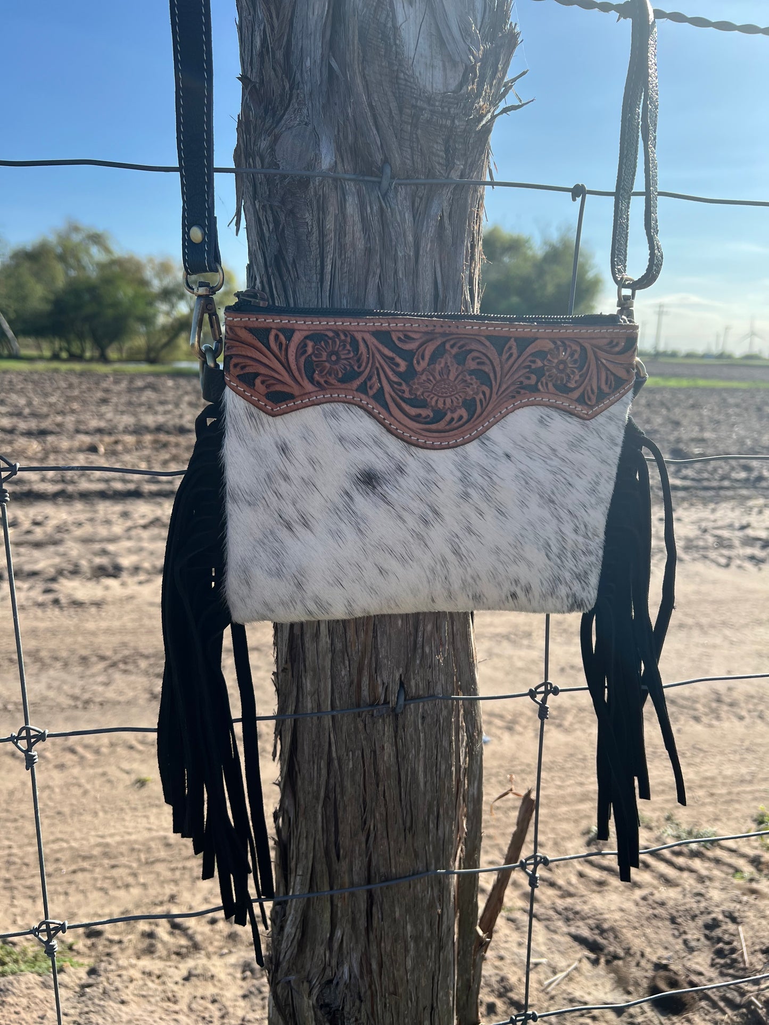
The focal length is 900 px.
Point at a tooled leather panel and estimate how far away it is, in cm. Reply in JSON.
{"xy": [428, 368], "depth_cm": 52.1}
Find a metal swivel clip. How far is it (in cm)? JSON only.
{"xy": [215, 332], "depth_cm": 51.0}
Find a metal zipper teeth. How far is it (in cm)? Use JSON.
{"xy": [428, 318], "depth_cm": 51.7}
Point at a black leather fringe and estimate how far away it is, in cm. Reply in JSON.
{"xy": [207, 698], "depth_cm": 51.0}
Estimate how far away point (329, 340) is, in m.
0.506
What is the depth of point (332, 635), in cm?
59.1
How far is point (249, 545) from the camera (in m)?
0.510
